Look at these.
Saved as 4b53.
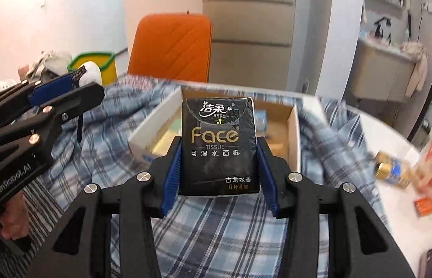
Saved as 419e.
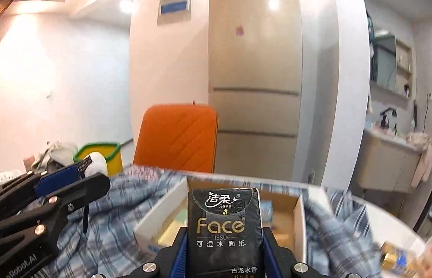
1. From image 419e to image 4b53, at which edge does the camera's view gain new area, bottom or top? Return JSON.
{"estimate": "bottom"}
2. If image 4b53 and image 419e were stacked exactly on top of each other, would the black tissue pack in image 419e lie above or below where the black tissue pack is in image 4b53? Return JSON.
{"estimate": "below"}
